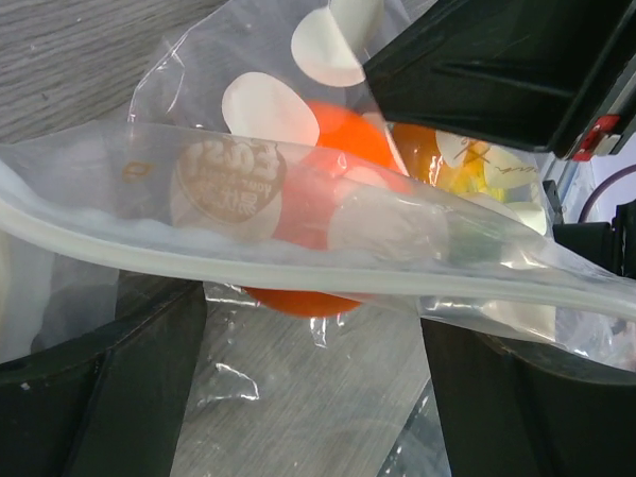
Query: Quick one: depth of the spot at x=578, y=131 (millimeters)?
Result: 147 mm
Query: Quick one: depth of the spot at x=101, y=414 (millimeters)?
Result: 77 mm
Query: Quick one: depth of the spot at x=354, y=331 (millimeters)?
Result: 215 mm
